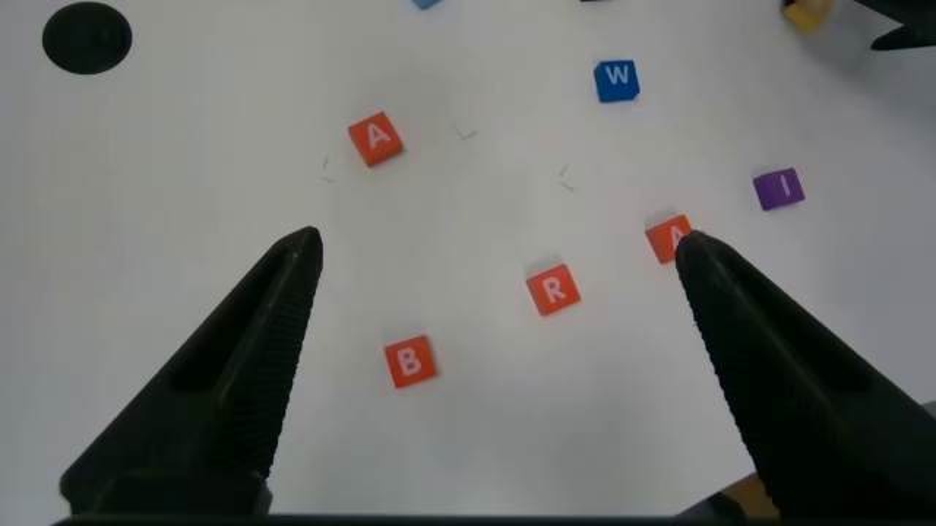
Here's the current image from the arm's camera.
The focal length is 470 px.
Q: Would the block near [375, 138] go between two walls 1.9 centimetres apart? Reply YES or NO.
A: NO.
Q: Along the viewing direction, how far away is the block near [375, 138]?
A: Close to 345 millimetres.
